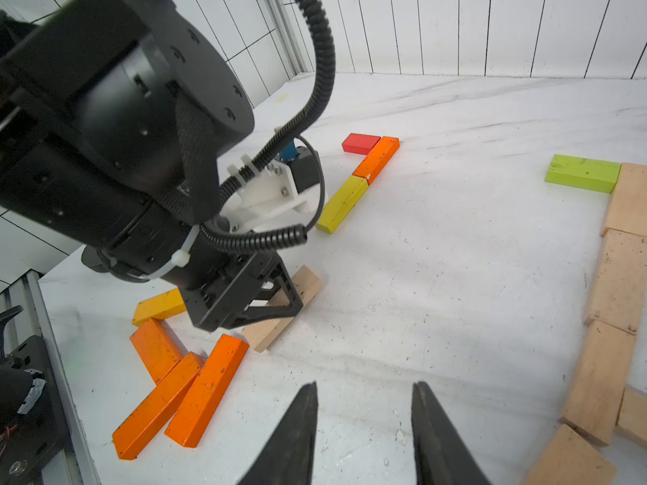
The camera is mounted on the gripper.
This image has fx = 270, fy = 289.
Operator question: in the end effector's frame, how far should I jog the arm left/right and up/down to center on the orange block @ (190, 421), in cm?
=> To center the orange block @ (190, 421) on the tool axis, the gripper moves 15.5 centimeters to the left and 15.3 centimeters down.
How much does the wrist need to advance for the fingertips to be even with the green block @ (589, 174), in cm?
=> 22.3 centimeters.
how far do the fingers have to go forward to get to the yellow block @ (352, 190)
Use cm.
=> It's 29.5 centimeters.
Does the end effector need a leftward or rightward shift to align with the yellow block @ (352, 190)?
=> For the yellow block @ (352, 190), it's left.
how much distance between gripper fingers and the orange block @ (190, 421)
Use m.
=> That's about 0.234 meters.
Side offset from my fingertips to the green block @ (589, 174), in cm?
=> 23.3 centimeters to the right, more or less.
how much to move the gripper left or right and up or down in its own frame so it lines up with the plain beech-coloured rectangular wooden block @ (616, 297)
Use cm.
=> You'd move 19.3 centimeters to the right and 4.2 centimeters down.
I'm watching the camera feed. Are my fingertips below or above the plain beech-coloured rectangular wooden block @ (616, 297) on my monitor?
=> In the shot, the fingertips are below the plain beech-coloured rectangular wooden block @ (616, 297).
